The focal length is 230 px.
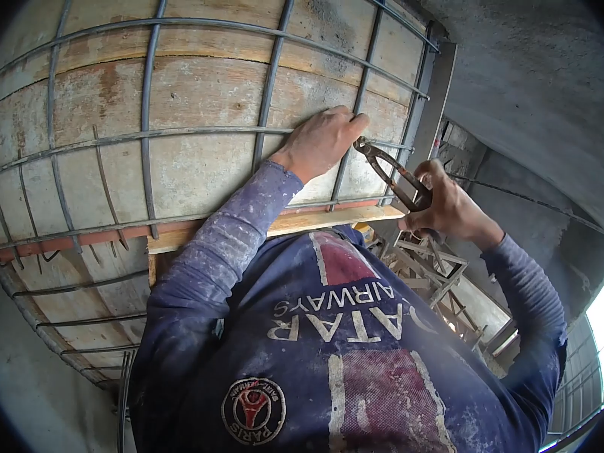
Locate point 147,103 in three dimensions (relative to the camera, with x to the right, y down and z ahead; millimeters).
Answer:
(-180, -142, 197)

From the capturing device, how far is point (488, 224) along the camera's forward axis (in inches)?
9.31

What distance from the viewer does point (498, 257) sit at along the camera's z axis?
0.742 ft

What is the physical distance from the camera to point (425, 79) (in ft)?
1.33

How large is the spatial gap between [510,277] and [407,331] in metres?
0.19

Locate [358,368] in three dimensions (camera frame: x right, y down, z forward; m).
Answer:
(0.044, 0.113, 0.155)

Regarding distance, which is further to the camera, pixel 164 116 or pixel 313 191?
pixel 313 191

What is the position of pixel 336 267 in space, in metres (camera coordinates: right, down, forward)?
(0.044, 0.052, 0.294)

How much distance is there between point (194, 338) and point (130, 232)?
0.651 ft

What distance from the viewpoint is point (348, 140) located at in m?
0.29

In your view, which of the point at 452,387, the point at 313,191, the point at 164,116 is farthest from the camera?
the point at 313,191

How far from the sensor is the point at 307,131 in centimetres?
29.3

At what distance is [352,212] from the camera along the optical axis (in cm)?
50.1

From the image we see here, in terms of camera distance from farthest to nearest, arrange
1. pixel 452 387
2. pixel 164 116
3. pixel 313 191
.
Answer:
pixel 313 191
pixel 164 116
pixel 452 387

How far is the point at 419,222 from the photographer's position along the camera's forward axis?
314mm

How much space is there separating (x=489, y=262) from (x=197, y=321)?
39.6cm

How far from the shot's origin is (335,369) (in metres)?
0.15

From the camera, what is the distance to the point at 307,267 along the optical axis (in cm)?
31.0

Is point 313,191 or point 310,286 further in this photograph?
point 313,191

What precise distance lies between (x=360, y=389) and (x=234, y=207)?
24.1 cm

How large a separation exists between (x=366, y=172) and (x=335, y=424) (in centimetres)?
45.6

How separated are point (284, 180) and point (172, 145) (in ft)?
0.51
